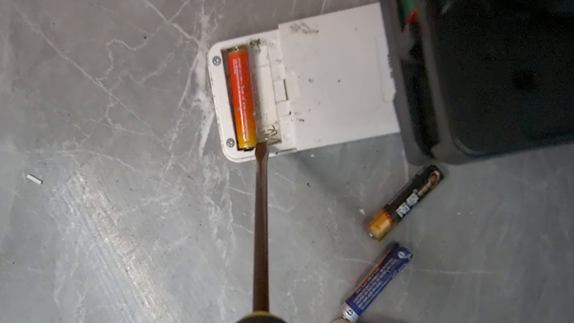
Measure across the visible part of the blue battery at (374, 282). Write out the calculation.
Physical size ≈ 4.3 cm
Endpoints: (345, 318), (404, 247)
Apparent size = √((404 − 345)² + (318 − 247)²) = 92 px
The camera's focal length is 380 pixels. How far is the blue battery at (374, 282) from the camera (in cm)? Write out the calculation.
Depth = focal length × physical size ÷ apparent size = 380 × 4.3 ÷ 92 = 17.8 cm
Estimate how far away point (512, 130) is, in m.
0.078
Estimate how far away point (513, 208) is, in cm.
18.4
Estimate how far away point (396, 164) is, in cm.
18.9
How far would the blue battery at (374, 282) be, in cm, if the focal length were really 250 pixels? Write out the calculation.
Depth = focal length × physical size ÷ apparent size = 250 × 4.3 ÷ 92 = 11.7 cm
